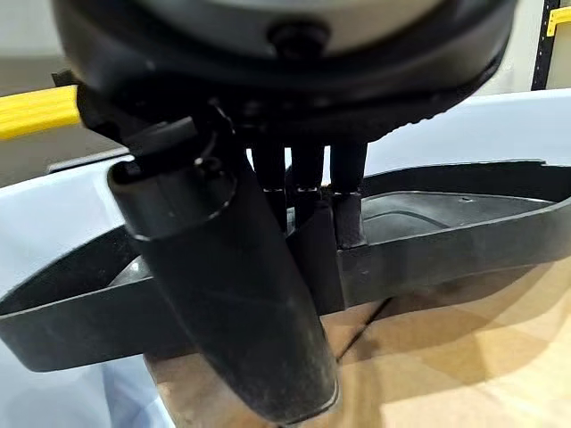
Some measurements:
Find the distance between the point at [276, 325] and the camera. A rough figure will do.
~69 mm.
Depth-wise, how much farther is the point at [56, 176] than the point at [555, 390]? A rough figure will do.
~174 mm.
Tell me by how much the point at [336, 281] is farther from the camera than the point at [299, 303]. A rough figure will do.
~22 mm.
